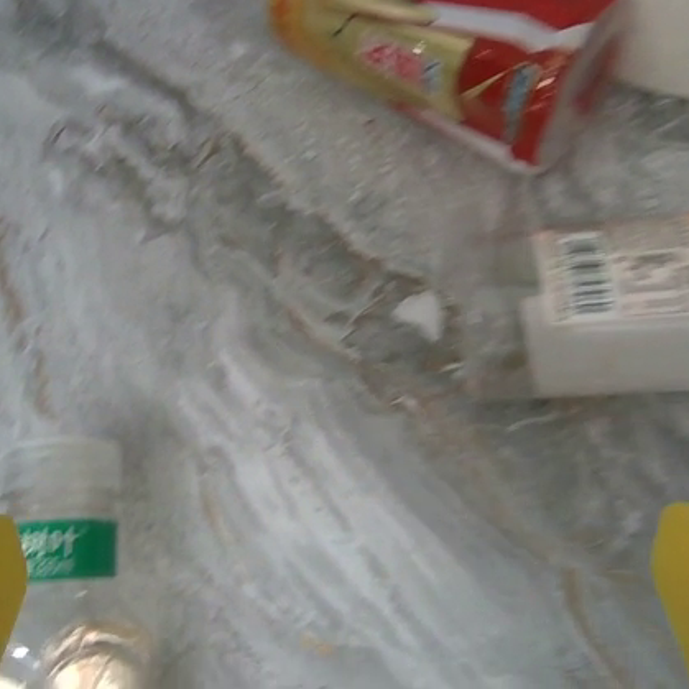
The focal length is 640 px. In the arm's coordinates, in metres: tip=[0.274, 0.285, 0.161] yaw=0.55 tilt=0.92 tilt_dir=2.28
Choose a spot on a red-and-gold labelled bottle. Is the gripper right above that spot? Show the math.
Red-and-gold labelled bottle: pixel (444, 41)
Where the gripper would land: (421, 580)
Gap right in the picture ~ 0.028 m
Gap up in the picture ~ 0.175 m
Picture right, in the arm's axes = (cos(yaw), sin(yaw)) = (cos(0.55), sin(0.55)) = (0.853, 0.523)
Picture up, in the arm's axes = (-sin(yaw), cos(yaw)) = (-0.523, 0.853)
Move = gap right * picture right + gap up * picture up = 0.028 * (0.853, 0.523) + 0.175 * (-0.523, 0.853) = (-0.068, 0.164) m
Goal = tip + move = (0.274, 0.285) + (-0.068, 0.164) = (0.206, 0.449) m
Length of the move = sqrt((-0.068)**2 + 0.164**2) = 0.178 m
Lined up (within 0.02 m)? 0.178 >= 0.02, so no
